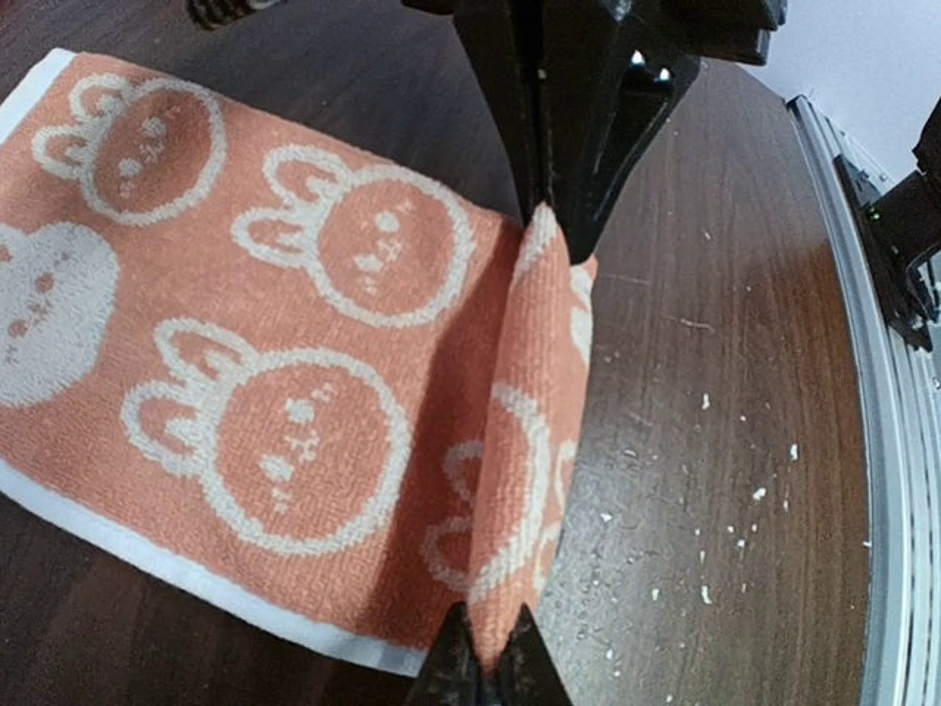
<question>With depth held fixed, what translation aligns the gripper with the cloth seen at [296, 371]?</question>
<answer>Lining the jaws up with the cloth seen at [296, 371] requires a translation of 1.8 inches left and 1.6 inches up.</answer>
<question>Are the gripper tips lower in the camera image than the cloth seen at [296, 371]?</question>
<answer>Yes.</answer>
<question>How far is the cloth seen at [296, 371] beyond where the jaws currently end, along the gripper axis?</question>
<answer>The along-axis distance from the fingertips to the cloth seen at [296, 371] works out to 1.4 inches.</answer>
